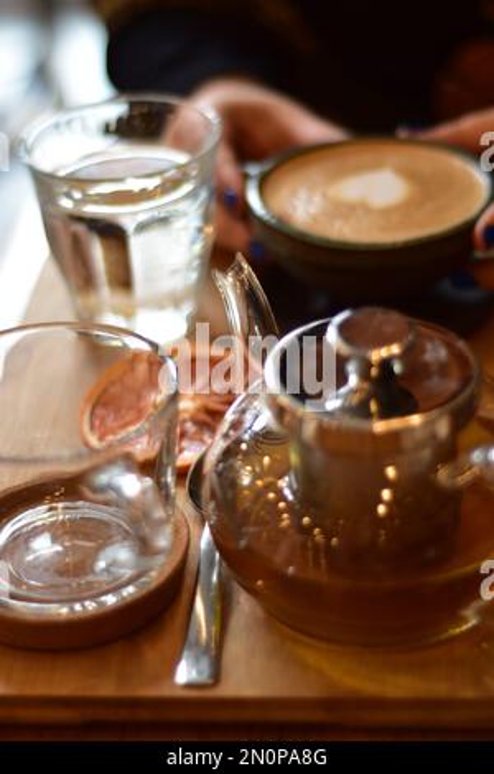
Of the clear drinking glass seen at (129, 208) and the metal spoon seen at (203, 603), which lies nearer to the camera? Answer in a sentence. When the clear drinking glass seen at (129, 208) and the metal spoon seen at (203, 603) are compared by distance to the camera, the closer is the metal spoon.
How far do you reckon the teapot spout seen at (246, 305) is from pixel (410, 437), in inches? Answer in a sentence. The straight-line distance between the teapot spout seen at (246, 305) and pixel (410, 437) is 3.9 inches.
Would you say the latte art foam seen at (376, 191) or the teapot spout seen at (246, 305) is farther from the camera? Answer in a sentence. Of the latte art foam seen at (376, 191) and the teapot spout seen at (246, 305), the camera is farther from the latte art foam.
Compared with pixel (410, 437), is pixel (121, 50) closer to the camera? no
